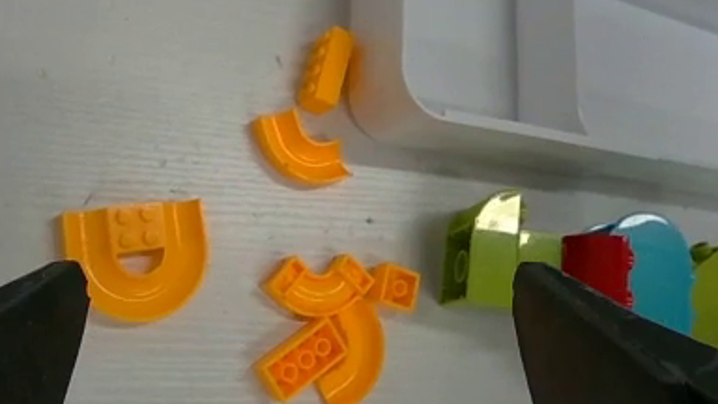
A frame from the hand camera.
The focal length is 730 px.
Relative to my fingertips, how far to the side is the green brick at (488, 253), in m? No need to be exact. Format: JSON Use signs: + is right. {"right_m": 0.07}
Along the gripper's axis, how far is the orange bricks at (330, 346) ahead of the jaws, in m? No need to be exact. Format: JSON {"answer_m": 0.05}
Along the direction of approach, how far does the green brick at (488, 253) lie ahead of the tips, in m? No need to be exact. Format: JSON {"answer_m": 0.08}
